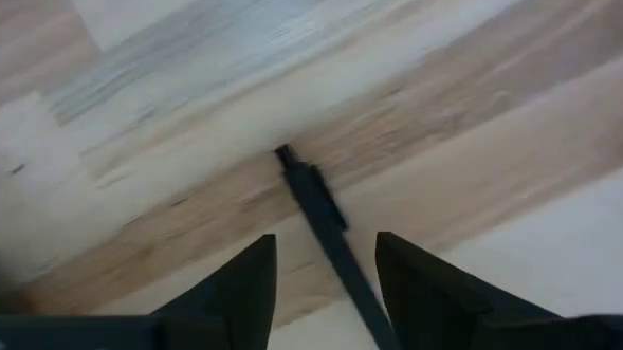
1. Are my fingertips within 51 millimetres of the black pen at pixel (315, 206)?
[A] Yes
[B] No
A
